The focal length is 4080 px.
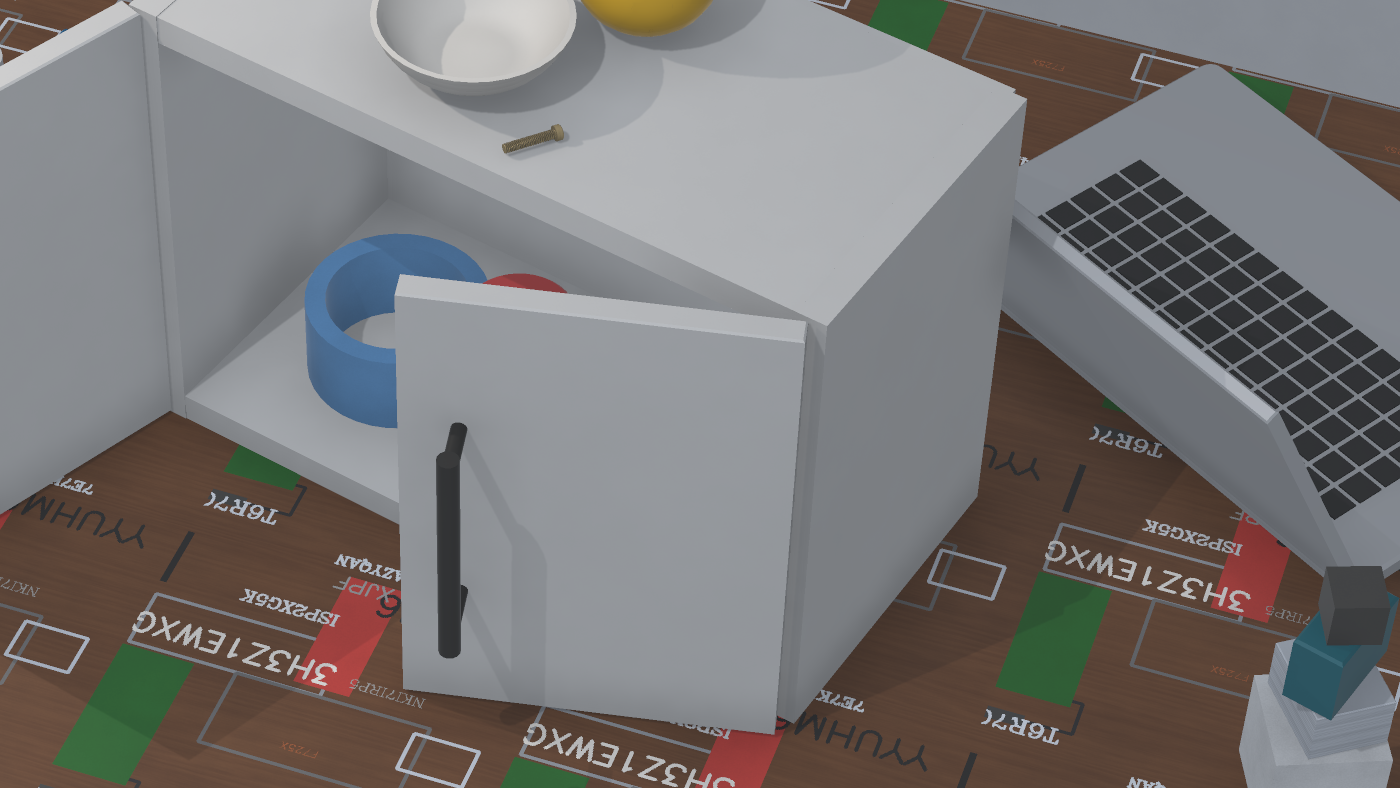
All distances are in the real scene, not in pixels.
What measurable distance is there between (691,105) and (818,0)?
502mm

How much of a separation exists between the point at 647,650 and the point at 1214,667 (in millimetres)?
296

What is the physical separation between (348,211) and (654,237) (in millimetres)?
397

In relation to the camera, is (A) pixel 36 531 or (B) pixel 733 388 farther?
(A) pixel 36 531

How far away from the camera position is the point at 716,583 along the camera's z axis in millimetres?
1943

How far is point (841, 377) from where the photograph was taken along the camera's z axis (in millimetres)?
1874

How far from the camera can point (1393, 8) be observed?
251.0cm

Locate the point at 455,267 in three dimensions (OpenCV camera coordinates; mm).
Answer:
(-129, -67, 2153)

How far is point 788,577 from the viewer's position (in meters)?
1.956

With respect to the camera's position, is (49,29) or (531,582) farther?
(49,29)

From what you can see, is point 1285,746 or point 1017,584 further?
point 1017,584

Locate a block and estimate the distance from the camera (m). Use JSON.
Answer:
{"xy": [1354, 605], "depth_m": 1.852}

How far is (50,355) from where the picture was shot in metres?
2.058

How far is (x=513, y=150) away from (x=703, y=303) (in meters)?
0.288

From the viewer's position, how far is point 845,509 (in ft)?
6.424

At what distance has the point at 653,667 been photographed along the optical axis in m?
1.992

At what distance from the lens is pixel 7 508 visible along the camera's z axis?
2.102 meters

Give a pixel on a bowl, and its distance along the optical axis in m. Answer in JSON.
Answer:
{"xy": [473, 40], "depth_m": 1.951}

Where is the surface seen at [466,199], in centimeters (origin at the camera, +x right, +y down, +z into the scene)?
(-12.7, -10.6, 222.1)
